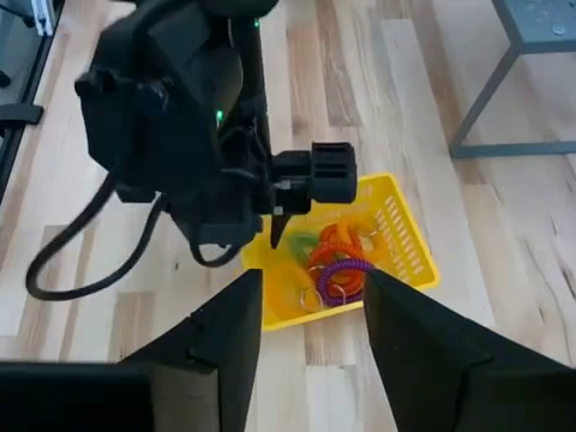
**Question:** how far do the fingers have to go forward to get to the yellow bin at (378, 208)
A rough figure will do.
**Answer:** 27 centimeters

**Question:** Which way must you shift to be aligned with the yellow bin: left or right?
**Answer:** right

